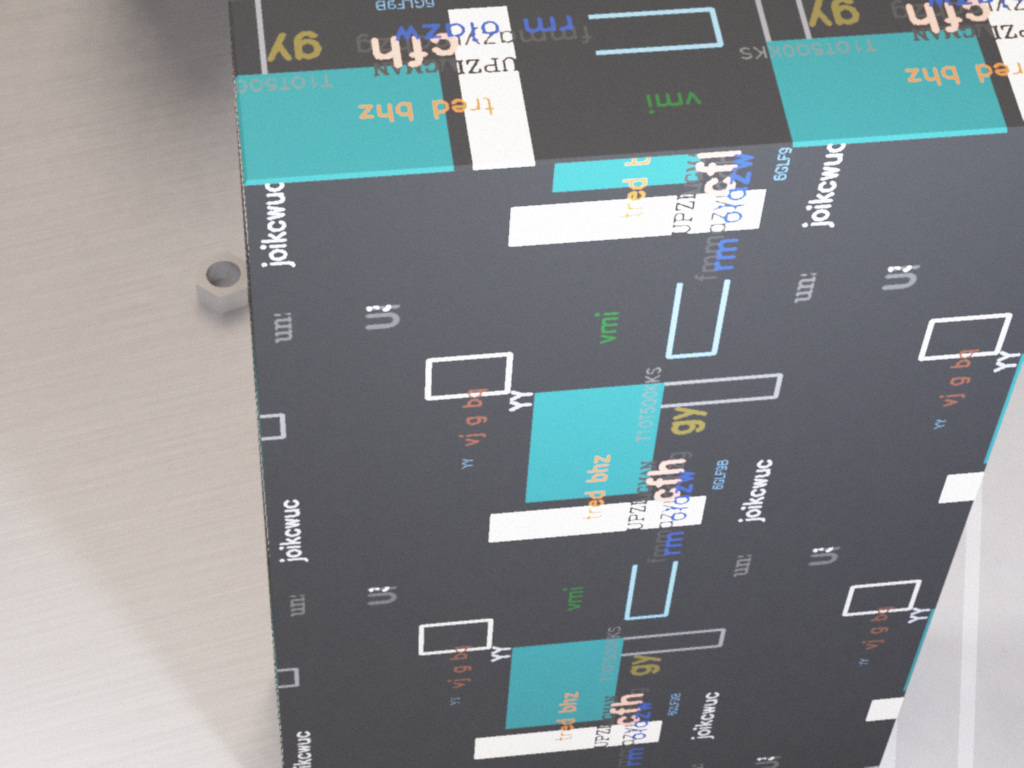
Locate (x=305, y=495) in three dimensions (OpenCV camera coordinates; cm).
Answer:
(-5.4, 2.9, 63.1)

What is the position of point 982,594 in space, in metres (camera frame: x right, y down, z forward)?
(0.164, 0.074, 0.848)

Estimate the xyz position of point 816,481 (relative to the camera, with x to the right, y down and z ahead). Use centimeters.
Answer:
(8.3, 2.6, 65.8)

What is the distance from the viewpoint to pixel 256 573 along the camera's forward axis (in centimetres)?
83.9

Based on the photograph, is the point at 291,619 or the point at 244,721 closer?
the point at 291,619

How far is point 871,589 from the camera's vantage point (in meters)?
0.709

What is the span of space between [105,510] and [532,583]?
0.226m

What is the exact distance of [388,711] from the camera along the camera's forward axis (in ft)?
2.397

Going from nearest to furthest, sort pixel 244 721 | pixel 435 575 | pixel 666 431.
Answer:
pixel 666 431 < pixel 435 575 < pixel 244 721

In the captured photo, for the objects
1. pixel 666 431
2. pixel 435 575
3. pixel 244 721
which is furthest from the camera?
pixel 244 721

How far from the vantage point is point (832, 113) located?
550 mm

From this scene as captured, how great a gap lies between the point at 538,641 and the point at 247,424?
206 mm

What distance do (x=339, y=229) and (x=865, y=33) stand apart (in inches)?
5.17

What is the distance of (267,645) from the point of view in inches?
32.39

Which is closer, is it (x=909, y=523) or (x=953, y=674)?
(x=909, y=523)

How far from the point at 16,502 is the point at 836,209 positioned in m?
0.390

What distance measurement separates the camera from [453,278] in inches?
22.31

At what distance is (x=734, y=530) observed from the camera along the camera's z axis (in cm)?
67.3

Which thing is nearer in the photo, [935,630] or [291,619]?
[291,619]

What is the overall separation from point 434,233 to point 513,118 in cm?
3.2

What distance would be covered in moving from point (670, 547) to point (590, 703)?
0.287ft

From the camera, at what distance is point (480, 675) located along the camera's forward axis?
72.0cm

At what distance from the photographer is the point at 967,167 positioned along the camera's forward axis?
0.558 meters
